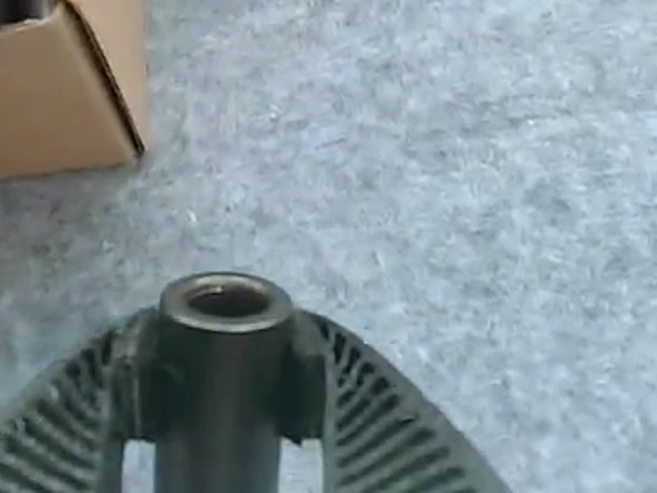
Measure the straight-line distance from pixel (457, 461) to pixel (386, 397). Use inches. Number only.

0.6

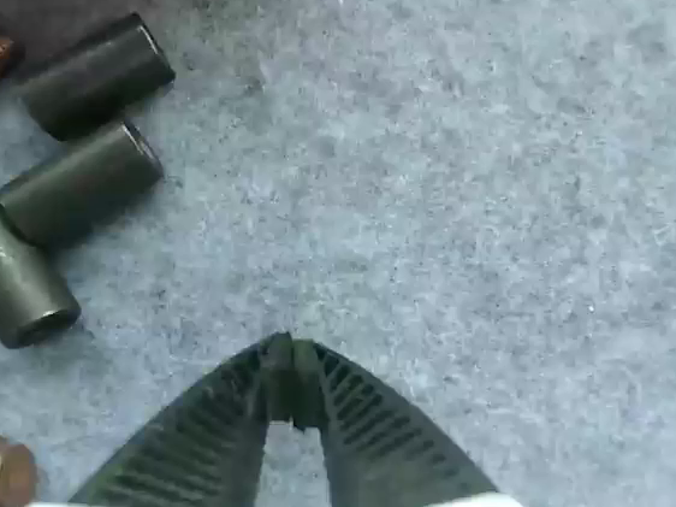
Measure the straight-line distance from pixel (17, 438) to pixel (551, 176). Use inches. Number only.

5.9

